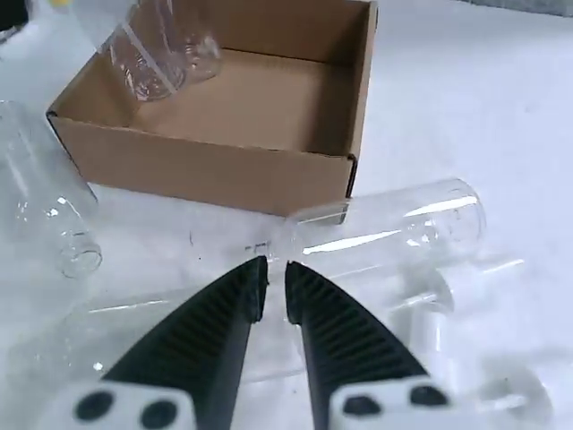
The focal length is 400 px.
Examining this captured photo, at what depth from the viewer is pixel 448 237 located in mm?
219

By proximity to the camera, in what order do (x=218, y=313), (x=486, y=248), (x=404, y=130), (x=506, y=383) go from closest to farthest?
(x=218, y=313), (x=506, y=383), (x=486, y=248), (x=404, y=130)

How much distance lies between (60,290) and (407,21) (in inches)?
13.25

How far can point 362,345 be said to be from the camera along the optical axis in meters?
0.095

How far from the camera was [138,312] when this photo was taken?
0.189m

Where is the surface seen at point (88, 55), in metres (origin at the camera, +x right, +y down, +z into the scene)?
(-0.155, -0.119, 0.303)

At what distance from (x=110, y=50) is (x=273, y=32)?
12.0 centimetres

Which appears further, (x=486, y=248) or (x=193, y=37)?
(x=193, y=37)

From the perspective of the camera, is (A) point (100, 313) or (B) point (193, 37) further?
(B) point (193, 37)

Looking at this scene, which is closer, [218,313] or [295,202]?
[218,313]

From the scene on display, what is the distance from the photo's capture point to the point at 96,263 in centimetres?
20.3

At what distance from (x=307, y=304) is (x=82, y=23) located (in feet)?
1.069

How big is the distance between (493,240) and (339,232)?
85 mm

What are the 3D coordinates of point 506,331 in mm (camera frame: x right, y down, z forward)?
(99, 55, 191)

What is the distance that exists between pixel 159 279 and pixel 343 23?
211 mm

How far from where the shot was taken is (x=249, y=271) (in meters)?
0.131

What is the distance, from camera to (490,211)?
234 millimetres

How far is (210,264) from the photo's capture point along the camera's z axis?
205 mm

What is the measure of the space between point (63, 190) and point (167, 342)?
17.5 cm

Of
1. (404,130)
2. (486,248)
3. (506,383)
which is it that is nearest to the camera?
(506,383)

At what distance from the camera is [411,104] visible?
0.947 feet

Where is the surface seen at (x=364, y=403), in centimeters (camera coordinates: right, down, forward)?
(1.3, 3.5, 7.5)

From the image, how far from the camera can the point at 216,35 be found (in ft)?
0.993
